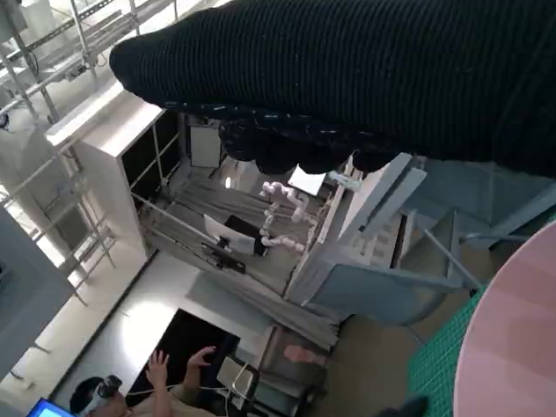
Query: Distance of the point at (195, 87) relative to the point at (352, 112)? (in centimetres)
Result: Approximately 3.9 cm.
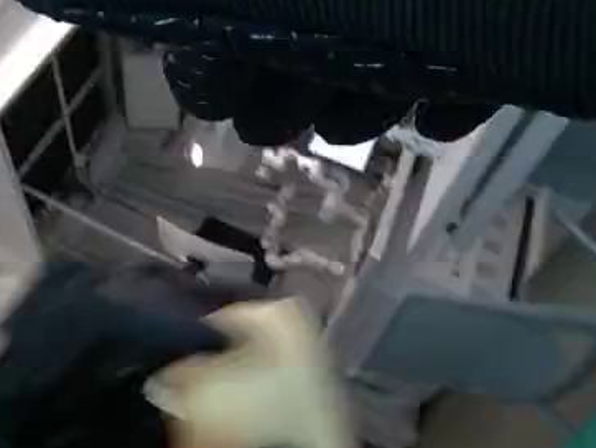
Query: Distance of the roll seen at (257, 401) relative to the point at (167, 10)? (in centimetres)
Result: Approximately 13.2 cm.
